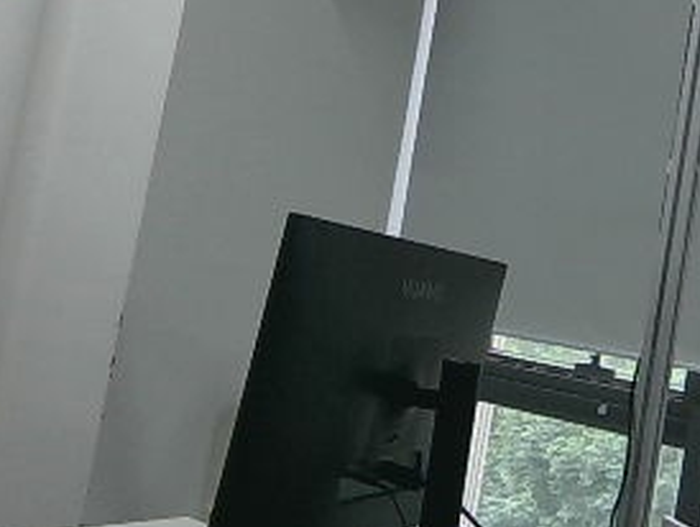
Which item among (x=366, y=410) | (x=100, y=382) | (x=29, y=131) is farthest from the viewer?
(x=29, y=131)

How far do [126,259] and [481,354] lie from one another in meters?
1.107

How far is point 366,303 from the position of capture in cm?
114.3

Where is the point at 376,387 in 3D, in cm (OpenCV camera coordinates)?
(2.8, 12.3, 119.6)

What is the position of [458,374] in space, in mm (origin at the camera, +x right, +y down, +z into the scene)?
(110, 112, 1202)

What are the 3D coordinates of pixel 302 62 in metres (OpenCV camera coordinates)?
(-0.105, -0.448, 2.651)

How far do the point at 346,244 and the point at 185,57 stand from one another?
137.9cm

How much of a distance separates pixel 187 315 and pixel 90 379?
228mm

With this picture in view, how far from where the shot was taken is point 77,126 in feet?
8.061

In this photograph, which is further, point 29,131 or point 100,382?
point 29,131

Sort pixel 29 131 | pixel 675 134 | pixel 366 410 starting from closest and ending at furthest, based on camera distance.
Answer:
pixel 366 410
pixel 675 134
pixel 29 131

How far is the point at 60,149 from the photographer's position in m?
2.479

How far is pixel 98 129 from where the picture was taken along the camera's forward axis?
242.6 cm

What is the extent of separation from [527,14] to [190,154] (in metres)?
0.995

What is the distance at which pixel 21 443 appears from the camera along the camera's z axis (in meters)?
2.441

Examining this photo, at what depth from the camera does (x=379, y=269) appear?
3.799ft

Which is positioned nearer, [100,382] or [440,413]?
[440,413]

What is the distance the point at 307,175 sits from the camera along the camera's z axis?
2.712 m

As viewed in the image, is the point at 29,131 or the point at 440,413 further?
the point at 29,131

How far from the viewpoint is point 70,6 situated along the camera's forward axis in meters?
2.511

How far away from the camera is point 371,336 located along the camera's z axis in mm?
1165

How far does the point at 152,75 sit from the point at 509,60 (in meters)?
0.976

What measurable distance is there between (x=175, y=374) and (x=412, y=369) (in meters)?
1.274
